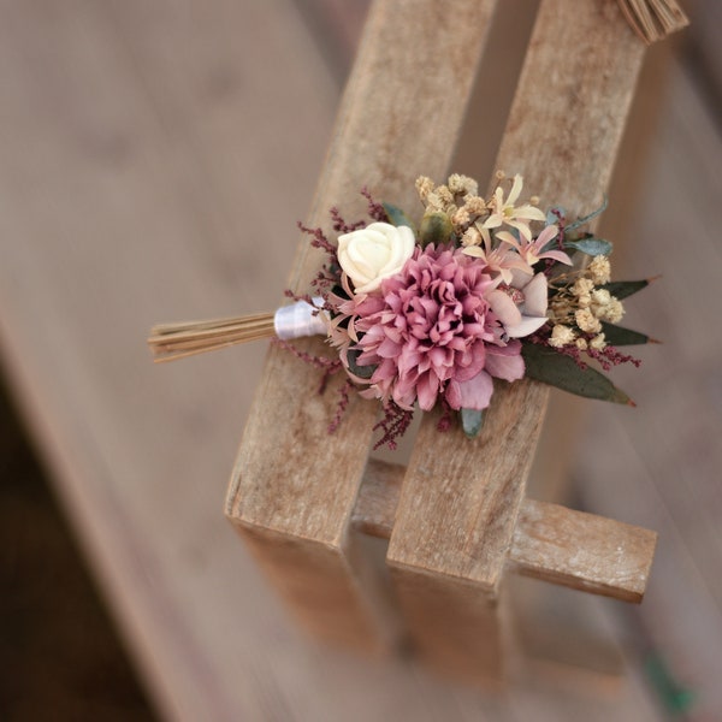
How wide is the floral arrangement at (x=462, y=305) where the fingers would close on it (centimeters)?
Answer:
7.0 cm.
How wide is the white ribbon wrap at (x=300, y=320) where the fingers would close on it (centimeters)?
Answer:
1.0 cm.
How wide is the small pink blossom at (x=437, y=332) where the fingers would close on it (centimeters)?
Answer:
4.4 cm.
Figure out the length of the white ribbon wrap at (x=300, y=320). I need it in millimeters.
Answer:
15 mm.
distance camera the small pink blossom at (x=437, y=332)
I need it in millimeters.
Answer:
359 mm.
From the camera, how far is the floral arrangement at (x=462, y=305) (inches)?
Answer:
14.3 in.
